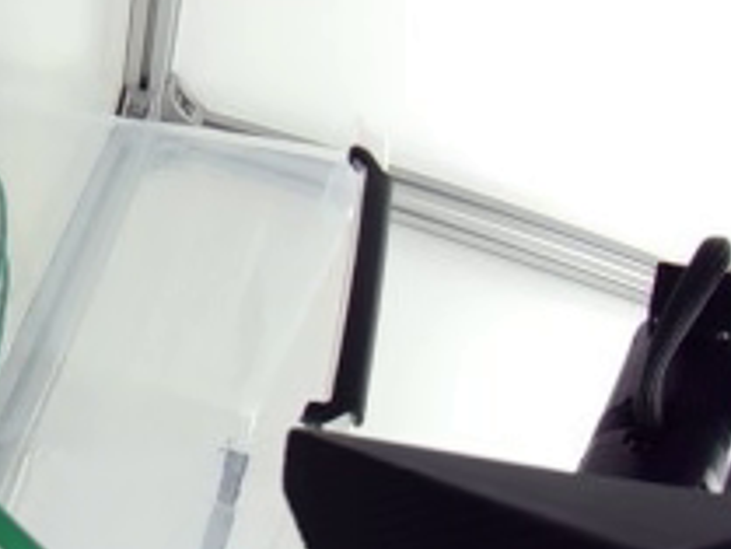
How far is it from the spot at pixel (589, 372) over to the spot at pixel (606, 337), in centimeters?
Somewhere around 6.1 cm.
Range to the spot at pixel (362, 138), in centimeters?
It's roughly 82.8 cm from the lens.
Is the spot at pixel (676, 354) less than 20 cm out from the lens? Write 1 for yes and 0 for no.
0
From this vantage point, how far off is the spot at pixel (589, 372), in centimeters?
About 83.9 cm from the camera.
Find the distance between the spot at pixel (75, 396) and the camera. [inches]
9.6 in.
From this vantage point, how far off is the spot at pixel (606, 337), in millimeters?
Approximately 879 mm.
